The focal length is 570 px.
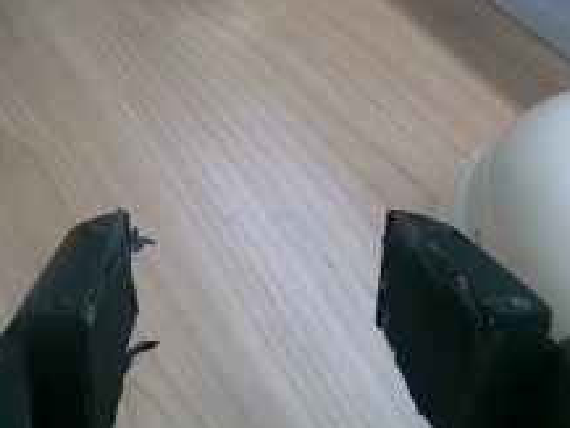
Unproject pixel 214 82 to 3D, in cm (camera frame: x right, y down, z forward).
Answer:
(-3.2, -5.8, 25.1)

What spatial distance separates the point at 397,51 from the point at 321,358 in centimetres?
14.2

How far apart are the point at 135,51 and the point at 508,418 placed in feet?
0.76

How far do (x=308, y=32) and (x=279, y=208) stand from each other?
9.4cm

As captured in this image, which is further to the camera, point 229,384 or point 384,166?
point 384,166

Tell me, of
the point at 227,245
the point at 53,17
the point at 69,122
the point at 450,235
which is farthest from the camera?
the point at 53,17

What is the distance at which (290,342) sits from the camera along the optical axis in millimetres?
192

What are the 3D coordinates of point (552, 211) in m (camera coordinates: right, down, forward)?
(0.063, -0.001, 0.145)

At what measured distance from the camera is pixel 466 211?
0.18 meters

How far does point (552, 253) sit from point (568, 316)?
15 mm

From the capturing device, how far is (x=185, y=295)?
0.20 metres

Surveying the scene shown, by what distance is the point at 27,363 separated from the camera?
2.67 inches

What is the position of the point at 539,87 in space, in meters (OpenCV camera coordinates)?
(0.102, -0.051, 0.247)

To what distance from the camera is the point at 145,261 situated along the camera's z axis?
20.6 cm

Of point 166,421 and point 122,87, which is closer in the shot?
point 166,421

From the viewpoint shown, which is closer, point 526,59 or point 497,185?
point 497,185

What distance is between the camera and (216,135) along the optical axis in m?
0.24

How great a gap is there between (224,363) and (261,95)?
0.382 feet

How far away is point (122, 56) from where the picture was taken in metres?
0.26

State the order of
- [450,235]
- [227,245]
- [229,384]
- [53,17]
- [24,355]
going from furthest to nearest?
[53,17], [227,245], [229,384], [450,235], [24,355]

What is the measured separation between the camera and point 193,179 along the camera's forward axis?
225 mm

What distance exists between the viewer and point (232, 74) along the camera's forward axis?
0.25 meters

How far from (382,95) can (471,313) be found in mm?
181
